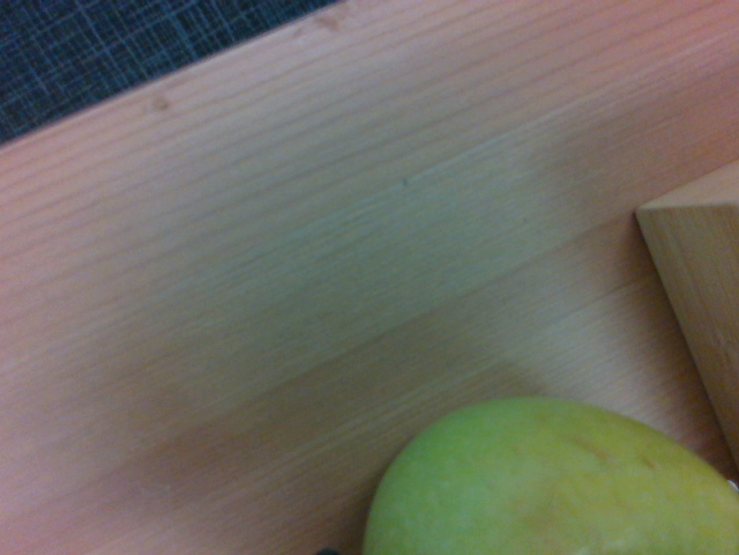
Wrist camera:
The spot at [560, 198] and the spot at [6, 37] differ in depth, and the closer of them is the spot at [560, 198].
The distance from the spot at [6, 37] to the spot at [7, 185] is 478 millimeters.
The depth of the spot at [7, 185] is 123 millimeters.
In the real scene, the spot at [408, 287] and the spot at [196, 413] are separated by 47 millimeters, point to point.
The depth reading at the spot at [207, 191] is 129 millimeters.
